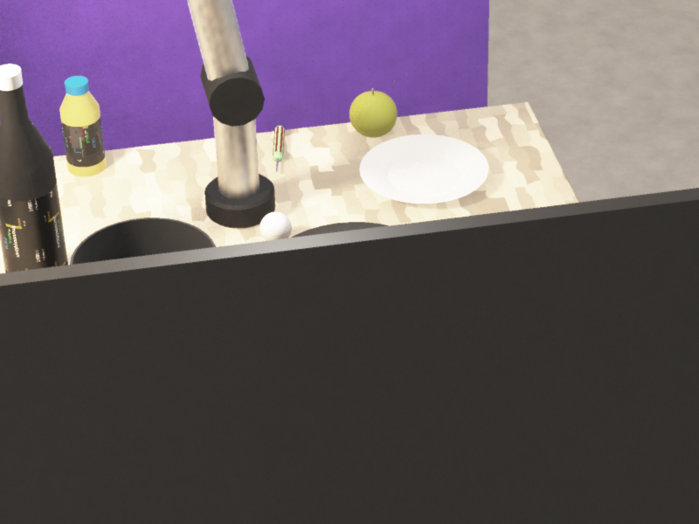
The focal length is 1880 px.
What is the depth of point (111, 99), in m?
2.813
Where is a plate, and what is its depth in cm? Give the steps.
Location: (424, 168)
Opposite edges: (360, 168), (487, 168)
Size in the image = 487 - 360 = 127 px
Physical size: about 16.7 cm
Depth = focal length * physical size / size in the image = 1880 * 16.7 / 127 = 247.2 cm
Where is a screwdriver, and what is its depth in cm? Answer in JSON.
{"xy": [278, 145], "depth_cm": 251.8}
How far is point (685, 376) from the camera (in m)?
1.931
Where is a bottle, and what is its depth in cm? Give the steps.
Location: (82, 129)
Opposite edges: (75, 76), (88, 175)
Size in the image = sqrt((88 - 75)^2 + (175 - 76)^2) = 100 px
Physical size: about 13.6 cm
Depth = focal length * physical size / size in the image = 1880 * 13.6 / 100 = 255.7 cm
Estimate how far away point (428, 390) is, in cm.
188.0
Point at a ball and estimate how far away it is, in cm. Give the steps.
Location: (275, 226)
Opposite edges: (259, 227), (290, 224)
Size in the image = sqrt((290 - 259)^2 + (227 - 224)^2) = 31 px
Physical size: about 3.8 cm
Depth = focal length * physical size / size in the image = 1880 * 3.8 / 31 = 230.5 cm
